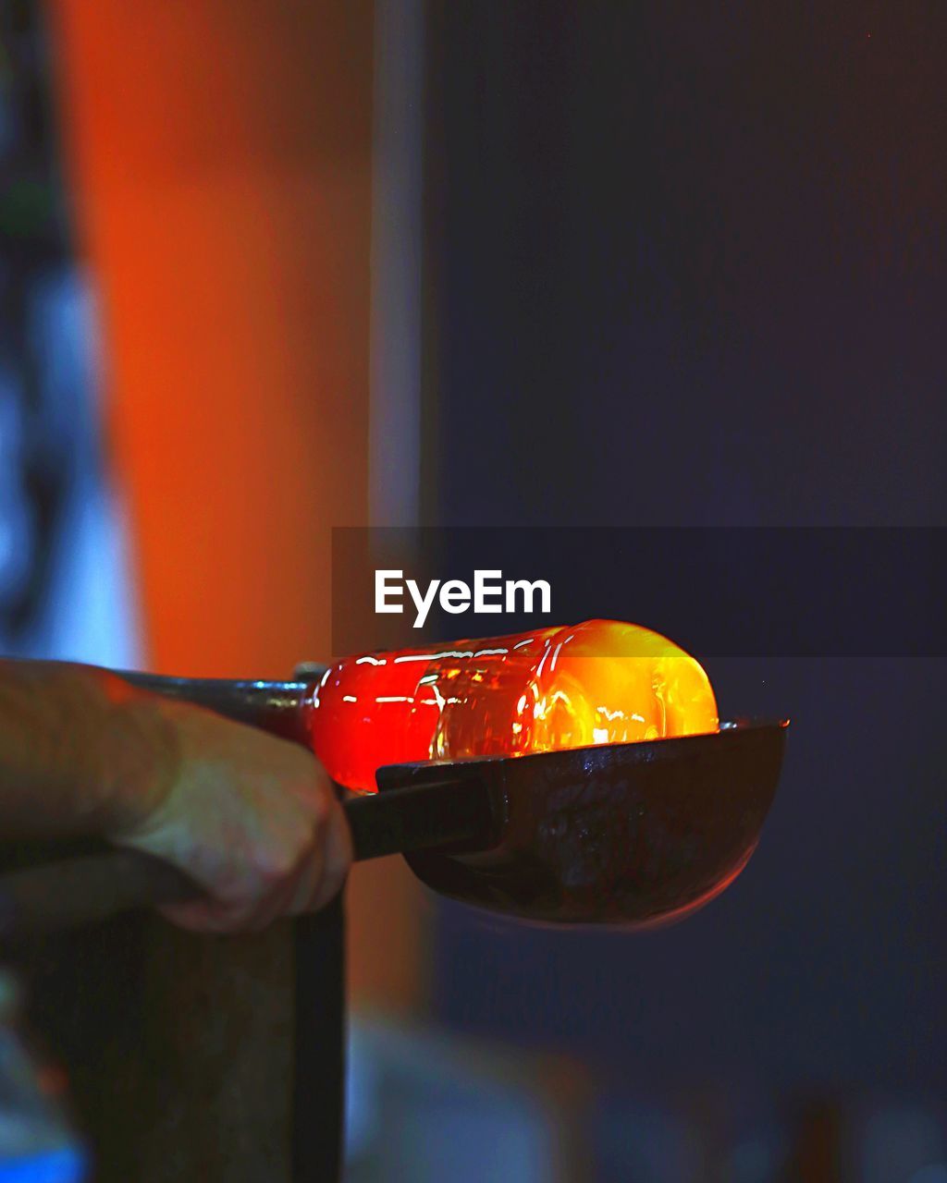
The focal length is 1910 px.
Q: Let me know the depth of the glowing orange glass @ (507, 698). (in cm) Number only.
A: 77.0
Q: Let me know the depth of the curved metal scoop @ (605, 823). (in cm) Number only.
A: 71.2
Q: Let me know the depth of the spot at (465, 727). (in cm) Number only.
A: 78.6
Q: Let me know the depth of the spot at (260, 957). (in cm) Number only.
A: 76.7
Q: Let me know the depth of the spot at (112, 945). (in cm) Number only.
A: 71.7
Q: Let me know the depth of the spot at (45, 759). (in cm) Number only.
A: 57.6
